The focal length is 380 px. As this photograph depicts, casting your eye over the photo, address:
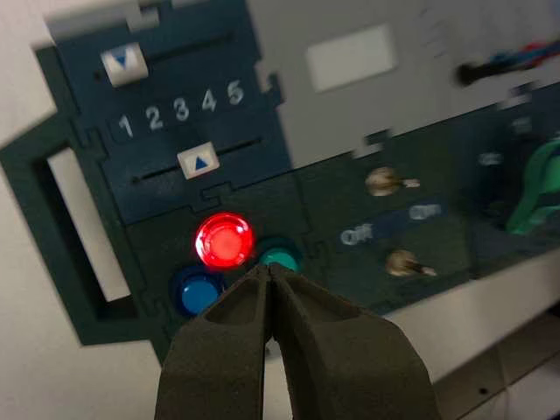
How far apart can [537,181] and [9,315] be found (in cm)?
37.2

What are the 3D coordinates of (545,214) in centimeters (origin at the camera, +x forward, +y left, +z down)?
(24.1, -15.8, 0.3)

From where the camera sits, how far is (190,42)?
19.0 cm

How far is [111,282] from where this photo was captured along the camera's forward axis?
11.09 inches

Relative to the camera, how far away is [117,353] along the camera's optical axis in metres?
0.30

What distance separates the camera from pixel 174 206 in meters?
0.20

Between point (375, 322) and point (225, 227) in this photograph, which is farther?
point (225, 227)

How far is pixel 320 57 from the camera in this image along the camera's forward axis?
0.687 ft

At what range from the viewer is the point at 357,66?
21.6 cm

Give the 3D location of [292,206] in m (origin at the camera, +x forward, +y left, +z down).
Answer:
(0.219, -0.007, -0.002)

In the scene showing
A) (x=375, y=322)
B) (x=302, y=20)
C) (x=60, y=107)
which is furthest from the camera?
(x=302, y=20)

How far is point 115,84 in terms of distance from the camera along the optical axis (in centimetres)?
18.0

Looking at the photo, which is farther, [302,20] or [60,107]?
[302,20]

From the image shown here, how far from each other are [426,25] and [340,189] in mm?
104

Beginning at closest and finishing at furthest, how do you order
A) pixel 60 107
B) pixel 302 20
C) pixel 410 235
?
1. pixel 60 107
2. pixel 302 20
3. pixel 410 235

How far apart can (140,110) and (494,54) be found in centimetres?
20.8

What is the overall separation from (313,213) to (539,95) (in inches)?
6.29

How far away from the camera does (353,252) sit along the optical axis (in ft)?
0.77

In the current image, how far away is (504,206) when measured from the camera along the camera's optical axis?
0.24 m

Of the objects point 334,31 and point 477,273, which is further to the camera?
point 477,273

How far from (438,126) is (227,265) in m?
0.15

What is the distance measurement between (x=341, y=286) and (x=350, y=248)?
2.4cm

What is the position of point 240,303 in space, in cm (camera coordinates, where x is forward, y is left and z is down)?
(9.3, 1.0, 2.3)
